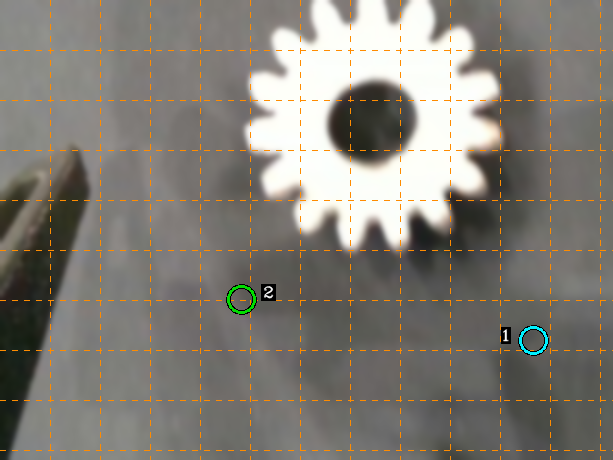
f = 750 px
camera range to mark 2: 157 mm.
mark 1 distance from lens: 155 mm.
